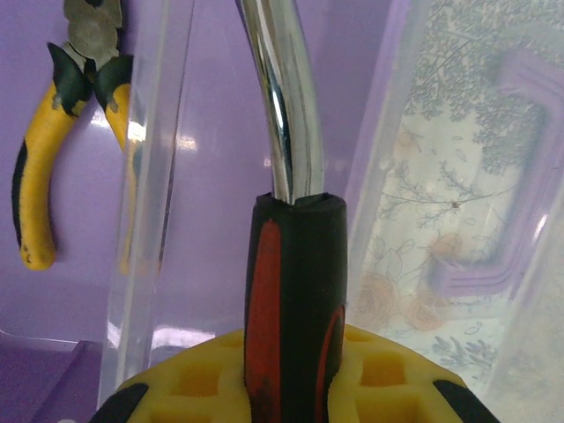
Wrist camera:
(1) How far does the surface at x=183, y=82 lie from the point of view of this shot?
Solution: approximately 0.154 m
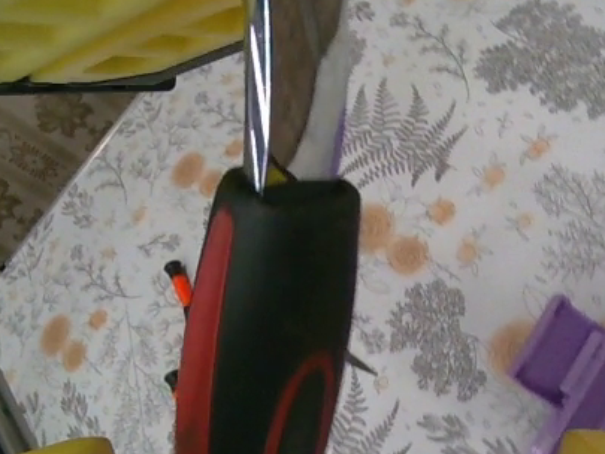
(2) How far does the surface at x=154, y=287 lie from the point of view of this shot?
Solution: approximately 0.526 m
